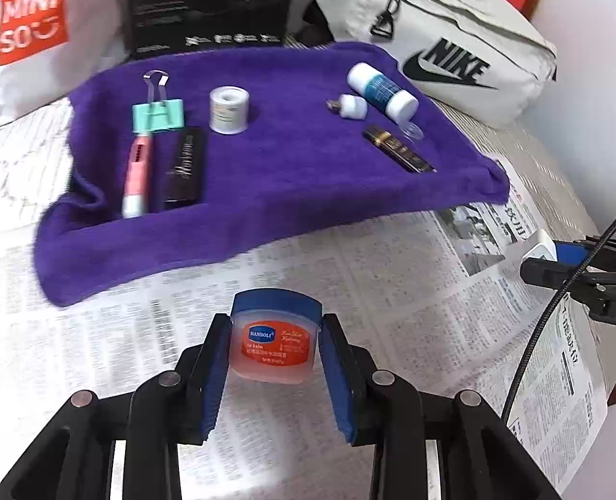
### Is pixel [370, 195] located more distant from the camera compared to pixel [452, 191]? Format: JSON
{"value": false}

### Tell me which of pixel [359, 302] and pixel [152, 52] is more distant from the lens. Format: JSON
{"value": "pixel [152, 52]"}

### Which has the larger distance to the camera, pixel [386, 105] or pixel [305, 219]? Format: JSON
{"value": "pixel [386, 105]"}

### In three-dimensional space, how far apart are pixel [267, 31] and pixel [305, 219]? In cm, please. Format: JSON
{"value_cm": 31.2}

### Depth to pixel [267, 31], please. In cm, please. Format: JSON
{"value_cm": 31.9}

